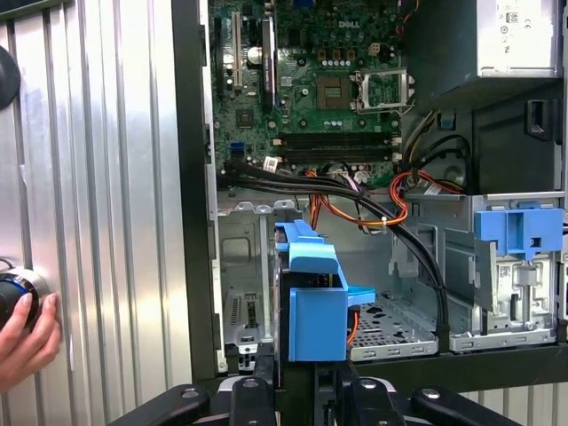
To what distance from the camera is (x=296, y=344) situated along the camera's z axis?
0.384 feet

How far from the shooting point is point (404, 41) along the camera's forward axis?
43.5cm

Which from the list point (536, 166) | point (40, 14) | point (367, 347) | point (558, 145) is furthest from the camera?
point (40, 14)

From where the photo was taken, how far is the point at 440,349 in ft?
1.01

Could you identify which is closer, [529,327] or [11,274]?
[529,327]

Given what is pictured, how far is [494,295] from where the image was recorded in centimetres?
28.1

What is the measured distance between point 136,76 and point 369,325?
0.40 meters

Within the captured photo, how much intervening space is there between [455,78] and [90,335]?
0.51 meters

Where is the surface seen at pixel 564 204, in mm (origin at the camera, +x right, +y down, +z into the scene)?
(254, -11, 314)

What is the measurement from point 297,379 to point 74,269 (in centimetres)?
40.8

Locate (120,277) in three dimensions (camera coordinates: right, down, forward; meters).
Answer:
(-0.205, 0.075, 0.436)

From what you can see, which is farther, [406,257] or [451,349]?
[406,257]

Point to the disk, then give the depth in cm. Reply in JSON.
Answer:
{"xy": [315, 303], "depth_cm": 11.7}

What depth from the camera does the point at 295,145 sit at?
42.9 cm

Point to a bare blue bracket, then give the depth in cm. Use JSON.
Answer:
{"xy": [516, 232], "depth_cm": 31.2}

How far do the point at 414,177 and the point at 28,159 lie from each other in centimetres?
46.0

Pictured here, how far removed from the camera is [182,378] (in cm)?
45.5

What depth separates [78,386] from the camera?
1.447ft

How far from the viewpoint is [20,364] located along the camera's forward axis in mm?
389

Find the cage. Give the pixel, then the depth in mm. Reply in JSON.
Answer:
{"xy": [244, 267], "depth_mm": 449}
